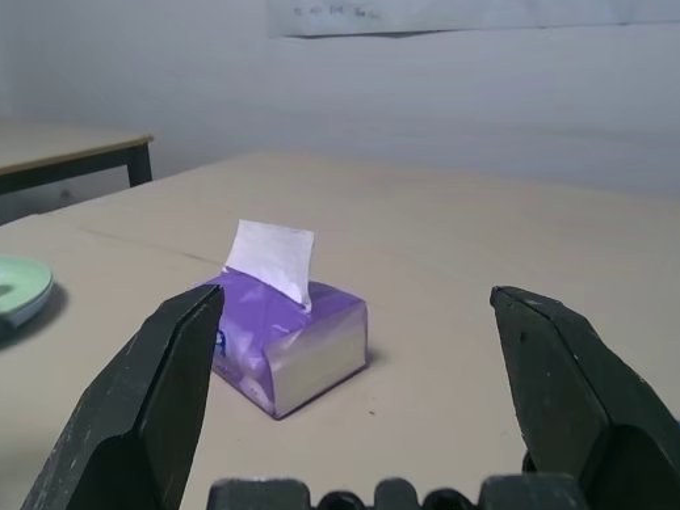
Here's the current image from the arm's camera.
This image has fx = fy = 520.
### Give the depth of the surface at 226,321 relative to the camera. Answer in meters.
approximately 0.39 metres

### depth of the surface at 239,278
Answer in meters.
approximately 0.43 metres

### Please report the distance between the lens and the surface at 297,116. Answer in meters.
approximately 1.69 metres

